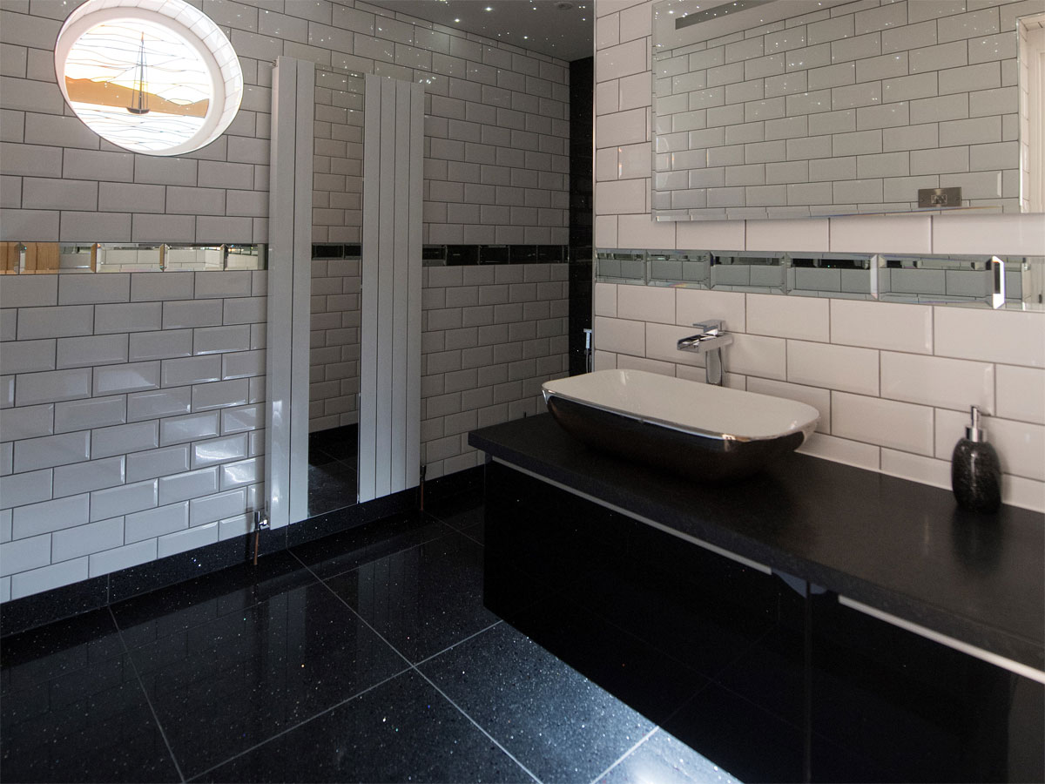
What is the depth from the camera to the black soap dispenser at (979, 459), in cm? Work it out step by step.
Edge pixels: (975, 406), (975, 513)
Real size across the line of sight ≈ 22.9 cm
Apparent size = 513 - 406 = 107 px
Focal length ≈ 630 px
Depth = focal length × real size / apparent size = 630 × 22.9 / 107 = 134.8 cm
